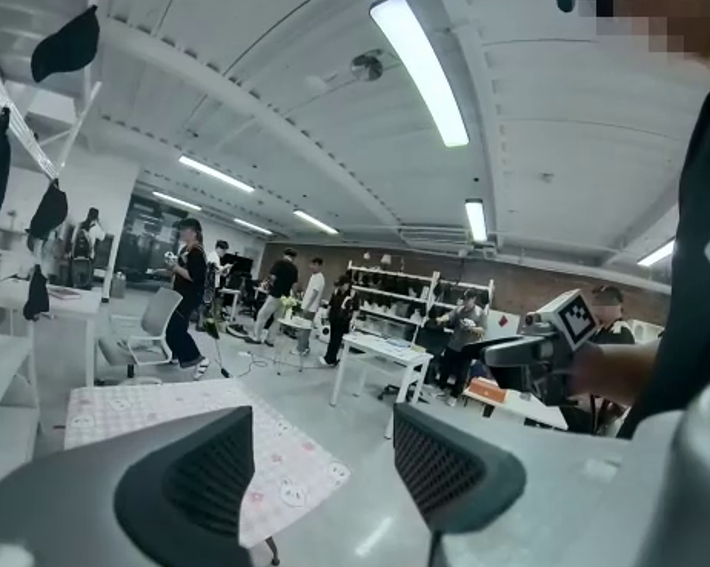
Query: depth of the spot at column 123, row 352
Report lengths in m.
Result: 1.06
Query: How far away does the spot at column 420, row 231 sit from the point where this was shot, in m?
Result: 4.16
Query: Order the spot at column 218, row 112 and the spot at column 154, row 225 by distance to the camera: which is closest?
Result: spot at column 218, row 112
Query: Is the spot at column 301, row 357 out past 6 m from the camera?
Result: No
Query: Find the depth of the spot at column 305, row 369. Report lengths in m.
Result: 3.02
